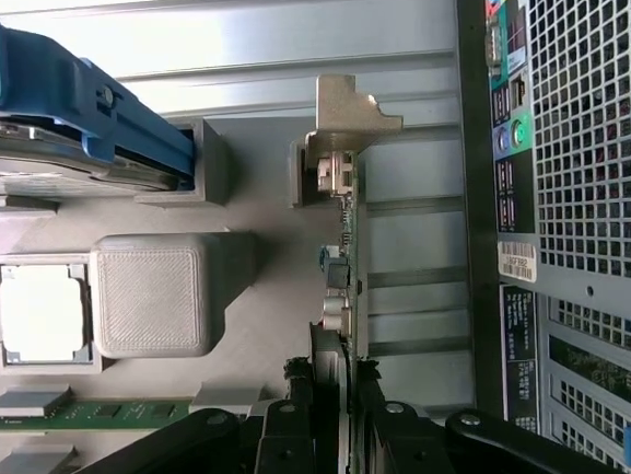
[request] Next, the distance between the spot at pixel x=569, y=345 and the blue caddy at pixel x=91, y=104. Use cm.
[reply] 21.6
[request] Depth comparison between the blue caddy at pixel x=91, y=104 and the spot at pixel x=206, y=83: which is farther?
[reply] spot at pixel x=206, y=83
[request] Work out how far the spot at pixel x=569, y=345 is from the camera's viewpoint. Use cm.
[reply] 20.1
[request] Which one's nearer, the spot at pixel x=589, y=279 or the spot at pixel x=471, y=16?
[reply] spot at pixel x=589, y=279
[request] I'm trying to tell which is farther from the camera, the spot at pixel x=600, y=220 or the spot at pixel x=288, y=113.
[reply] spot at pixel x=288, y=113
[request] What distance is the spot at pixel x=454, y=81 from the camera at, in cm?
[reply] 24.0
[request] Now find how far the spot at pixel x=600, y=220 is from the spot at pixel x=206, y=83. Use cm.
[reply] 20.0
